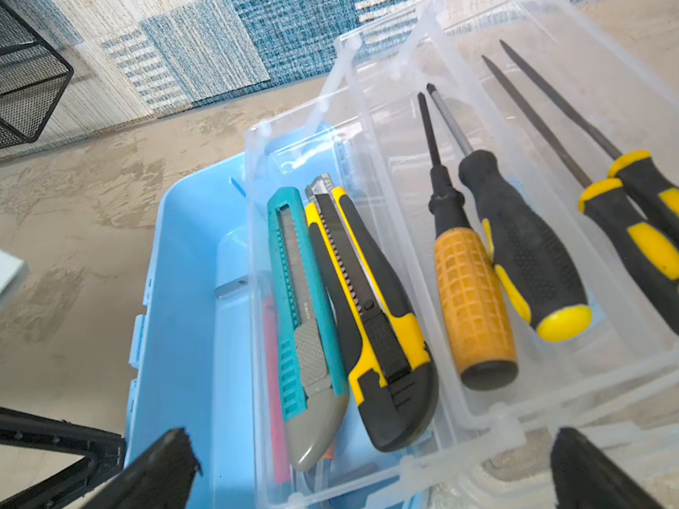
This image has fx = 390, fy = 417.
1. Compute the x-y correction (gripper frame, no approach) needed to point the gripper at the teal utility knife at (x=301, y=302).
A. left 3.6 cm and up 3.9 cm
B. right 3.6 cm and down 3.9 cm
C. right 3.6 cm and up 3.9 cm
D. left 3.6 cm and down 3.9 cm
D
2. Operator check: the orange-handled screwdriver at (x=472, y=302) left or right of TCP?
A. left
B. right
B
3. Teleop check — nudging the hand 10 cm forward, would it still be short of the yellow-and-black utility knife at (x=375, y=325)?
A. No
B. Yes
A
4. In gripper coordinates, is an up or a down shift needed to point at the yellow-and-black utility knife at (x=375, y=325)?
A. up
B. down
B
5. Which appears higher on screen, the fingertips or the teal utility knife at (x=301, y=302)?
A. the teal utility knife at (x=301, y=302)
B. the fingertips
A
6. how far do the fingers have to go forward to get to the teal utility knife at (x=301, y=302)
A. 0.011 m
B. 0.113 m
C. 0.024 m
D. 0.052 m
B
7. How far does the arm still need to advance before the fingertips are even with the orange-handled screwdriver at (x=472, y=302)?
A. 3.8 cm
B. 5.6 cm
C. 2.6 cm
B
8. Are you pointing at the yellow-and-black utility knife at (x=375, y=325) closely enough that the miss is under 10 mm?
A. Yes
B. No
B
